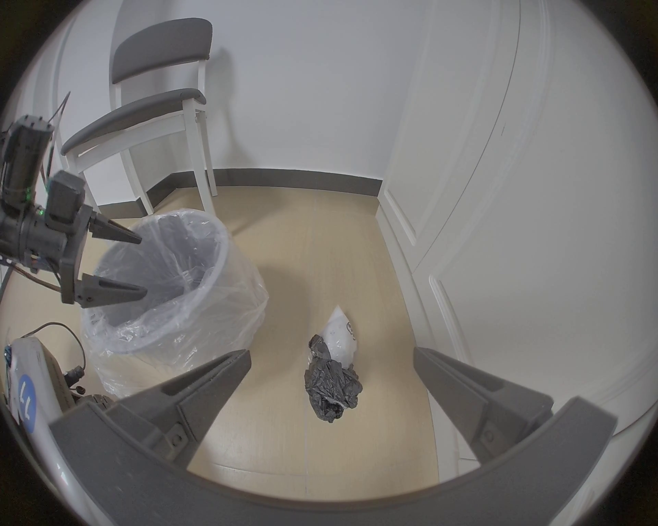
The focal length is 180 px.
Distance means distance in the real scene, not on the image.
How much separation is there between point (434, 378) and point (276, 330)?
35.9cm

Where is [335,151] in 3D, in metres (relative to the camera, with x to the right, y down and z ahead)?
(0.031, -0.506, 0.716)

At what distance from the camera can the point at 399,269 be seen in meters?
0.504

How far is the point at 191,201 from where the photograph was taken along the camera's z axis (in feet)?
2.211

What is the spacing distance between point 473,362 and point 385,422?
0.664 feet

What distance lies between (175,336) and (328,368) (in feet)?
0.658

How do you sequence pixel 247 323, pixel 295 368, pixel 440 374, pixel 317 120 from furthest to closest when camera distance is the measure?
pixel 317 120 → pixel 295 368 → pixel 247 323 → pixel 440 374

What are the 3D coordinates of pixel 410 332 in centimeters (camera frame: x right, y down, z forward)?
(20.4, 17.0, 40.3)

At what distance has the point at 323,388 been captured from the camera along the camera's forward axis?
0.229 metres

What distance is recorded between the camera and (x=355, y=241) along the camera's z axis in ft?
2.010

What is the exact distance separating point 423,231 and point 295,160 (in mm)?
656

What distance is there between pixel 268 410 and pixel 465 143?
23.66 inches

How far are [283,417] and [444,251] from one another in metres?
0.432

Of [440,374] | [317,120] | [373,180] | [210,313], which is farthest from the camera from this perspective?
[373,180]

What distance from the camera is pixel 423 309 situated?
368mm

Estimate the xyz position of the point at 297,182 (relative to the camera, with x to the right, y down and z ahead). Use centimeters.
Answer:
(-15.4, -40.1, 81.7)

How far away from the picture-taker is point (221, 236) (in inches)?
8.04

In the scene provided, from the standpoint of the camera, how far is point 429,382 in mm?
71

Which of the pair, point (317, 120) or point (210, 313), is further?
point (317, 120)

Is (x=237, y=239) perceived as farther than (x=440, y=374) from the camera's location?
Yes

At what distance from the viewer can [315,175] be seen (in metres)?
0.796

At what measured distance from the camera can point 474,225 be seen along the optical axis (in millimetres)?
230

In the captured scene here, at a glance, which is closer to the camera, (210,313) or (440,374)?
(440,374)
